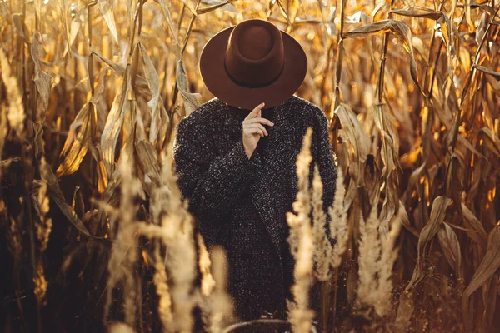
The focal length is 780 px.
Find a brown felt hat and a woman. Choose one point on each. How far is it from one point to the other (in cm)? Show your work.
Brown felt hat: pixel (252, 65), depth ≈ 237.9 cm
Woman: pixel (251, 159), depth ≈ 246.3 cm
Gap in the image plane ≈ 28.8 cm
Depth gap = 246.3 − 237.9 = 8.4 cm
Straight-line distance = √(gap in the image plane² + depth gap²) = √(28.8² + 8.4²) = 30.0 cm
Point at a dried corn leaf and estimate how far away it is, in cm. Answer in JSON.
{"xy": [114, 124], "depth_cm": 265.9}
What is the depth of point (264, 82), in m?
2.430
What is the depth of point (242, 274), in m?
2.585
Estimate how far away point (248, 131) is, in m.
2.386
